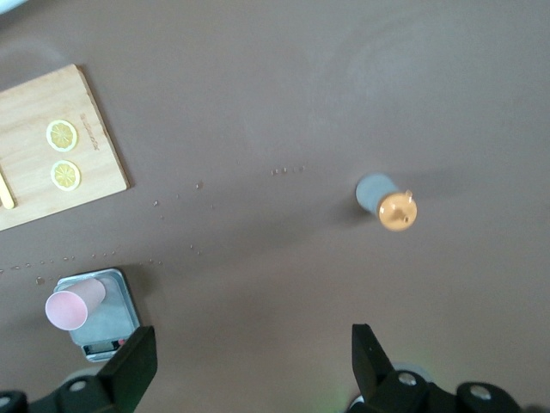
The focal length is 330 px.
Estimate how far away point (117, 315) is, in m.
0.683
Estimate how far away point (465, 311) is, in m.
0.670
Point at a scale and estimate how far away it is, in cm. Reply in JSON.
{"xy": [107, 327], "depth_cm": 69.1}
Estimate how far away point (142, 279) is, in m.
0.701
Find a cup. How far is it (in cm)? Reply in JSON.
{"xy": [70, 305], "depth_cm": 58.6}
